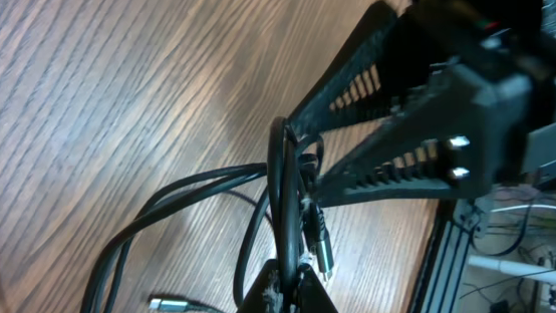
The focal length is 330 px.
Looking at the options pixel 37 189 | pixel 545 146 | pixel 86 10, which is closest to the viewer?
pixel 545 146

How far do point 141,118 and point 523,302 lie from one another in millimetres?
2635

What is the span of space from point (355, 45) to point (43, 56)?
0.22 m

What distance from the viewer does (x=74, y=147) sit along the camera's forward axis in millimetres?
246

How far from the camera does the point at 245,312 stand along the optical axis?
6.3 centimetres

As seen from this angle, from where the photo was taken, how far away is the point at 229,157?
29.8 cm

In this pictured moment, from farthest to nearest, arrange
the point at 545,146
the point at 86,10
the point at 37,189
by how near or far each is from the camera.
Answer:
the point at 86,10
the point at 37,189
the point at 545,146

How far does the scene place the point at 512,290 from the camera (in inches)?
77.57

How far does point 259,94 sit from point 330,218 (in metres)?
0.15

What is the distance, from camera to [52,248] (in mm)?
235

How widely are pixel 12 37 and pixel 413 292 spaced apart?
453 millimetres

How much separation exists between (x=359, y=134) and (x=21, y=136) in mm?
303

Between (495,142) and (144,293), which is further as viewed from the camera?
(144,293)

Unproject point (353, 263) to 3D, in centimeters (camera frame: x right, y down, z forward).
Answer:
(8.3, 11.7, 35.0)

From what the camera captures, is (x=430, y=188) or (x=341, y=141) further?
(x=341, y=141)

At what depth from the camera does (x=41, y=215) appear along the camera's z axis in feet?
0.77

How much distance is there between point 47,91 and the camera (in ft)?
0.79

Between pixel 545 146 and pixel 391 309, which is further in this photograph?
pixel 391 309

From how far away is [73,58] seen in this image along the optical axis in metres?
0.25

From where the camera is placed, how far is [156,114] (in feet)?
0.90

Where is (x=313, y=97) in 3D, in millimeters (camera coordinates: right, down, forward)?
(19, -30, 168)

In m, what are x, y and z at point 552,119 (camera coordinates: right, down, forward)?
(0.094, -0.013, 0.106)

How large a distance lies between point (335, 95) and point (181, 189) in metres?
0.17
